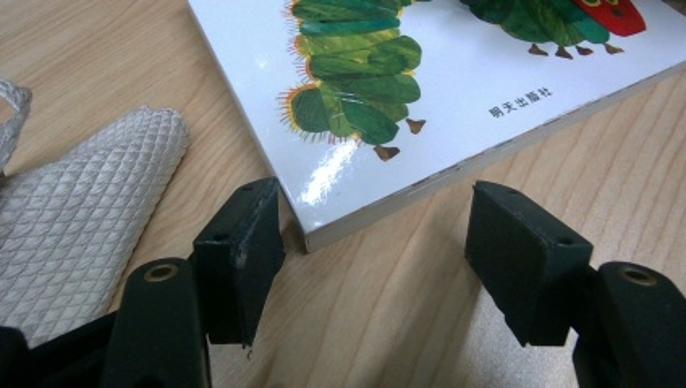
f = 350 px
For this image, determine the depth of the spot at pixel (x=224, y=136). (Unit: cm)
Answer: 12.5
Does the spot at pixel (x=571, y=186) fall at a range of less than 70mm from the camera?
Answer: No.
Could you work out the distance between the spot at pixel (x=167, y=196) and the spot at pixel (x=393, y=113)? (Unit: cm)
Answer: 7.6
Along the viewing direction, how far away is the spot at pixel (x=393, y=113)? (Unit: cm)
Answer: 10.2
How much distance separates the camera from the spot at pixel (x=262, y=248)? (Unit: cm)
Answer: 7.7
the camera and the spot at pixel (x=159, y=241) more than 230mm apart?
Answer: No.
